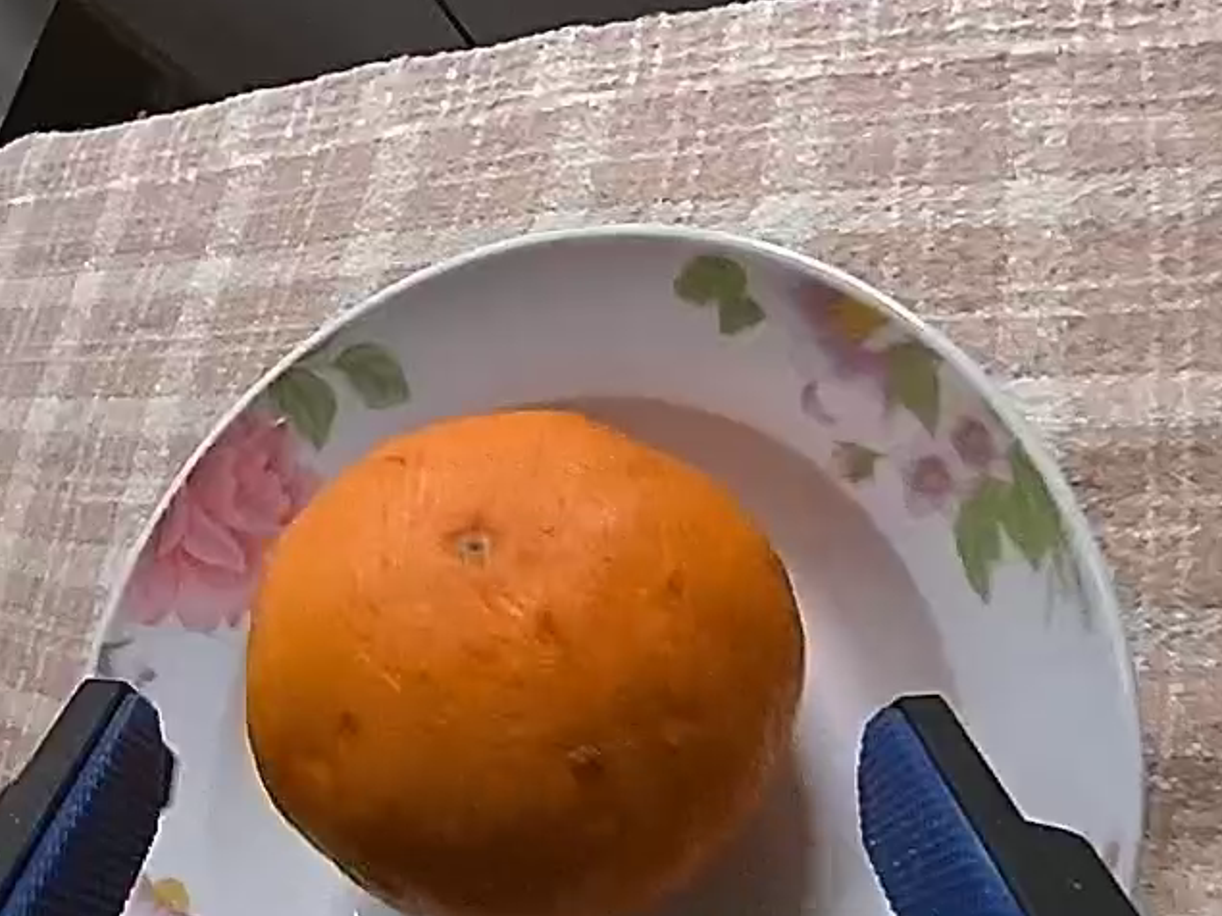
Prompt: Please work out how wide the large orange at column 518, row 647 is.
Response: The large orange at column 518, row 647: about 7.2 centimeters.

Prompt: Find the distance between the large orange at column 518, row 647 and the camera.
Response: The large orange at column 518, row 647 sits about 13.6 centimeters away.

